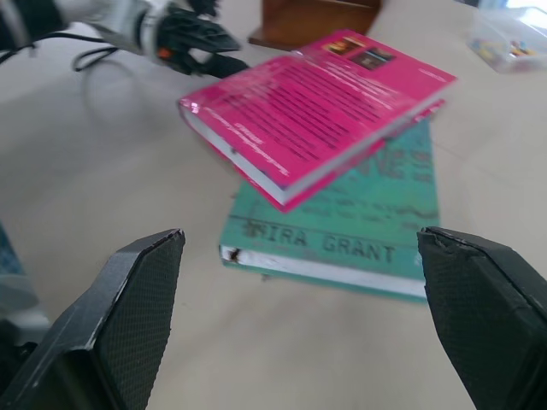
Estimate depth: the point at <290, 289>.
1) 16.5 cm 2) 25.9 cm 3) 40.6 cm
2)
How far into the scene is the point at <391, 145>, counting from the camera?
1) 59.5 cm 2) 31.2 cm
2)
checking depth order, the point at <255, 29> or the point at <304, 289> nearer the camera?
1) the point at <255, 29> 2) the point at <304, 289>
2)
